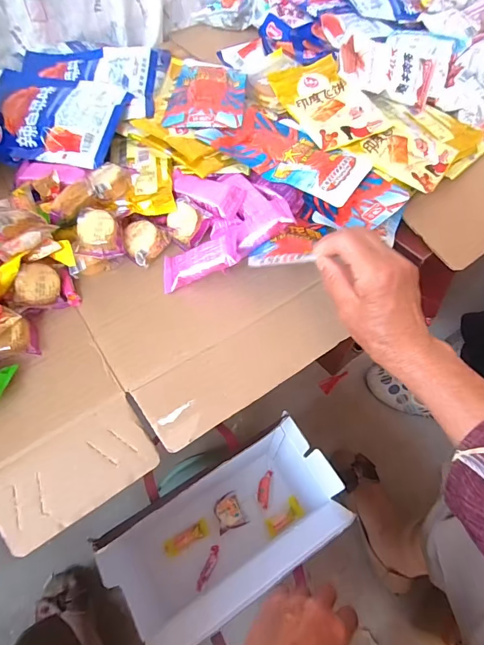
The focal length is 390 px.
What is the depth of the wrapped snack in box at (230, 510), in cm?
63.6
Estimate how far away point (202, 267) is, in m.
0.398
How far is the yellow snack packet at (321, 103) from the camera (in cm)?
51.0
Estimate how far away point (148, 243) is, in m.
0.416
